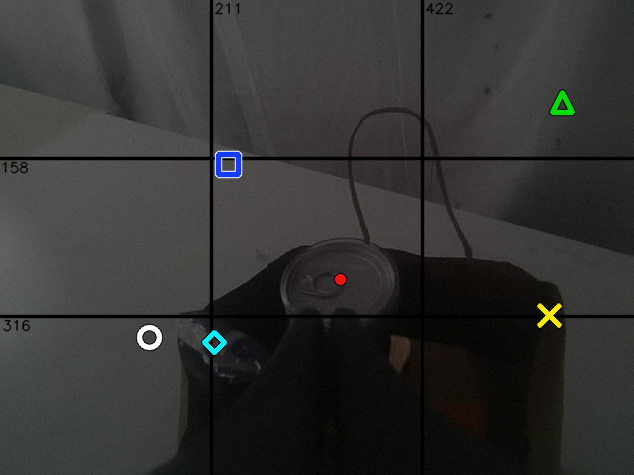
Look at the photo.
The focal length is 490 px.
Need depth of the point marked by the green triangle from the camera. about 638 mm
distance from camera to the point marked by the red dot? about 307 mm
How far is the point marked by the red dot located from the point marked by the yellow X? about 122 mm
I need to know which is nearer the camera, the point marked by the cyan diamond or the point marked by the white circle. the point marked by the cyan diamond
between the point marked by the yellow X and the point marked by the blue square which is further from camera the point marked by the blue square
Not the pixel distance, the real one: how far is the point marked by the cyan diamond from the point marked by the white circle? about 395 mm
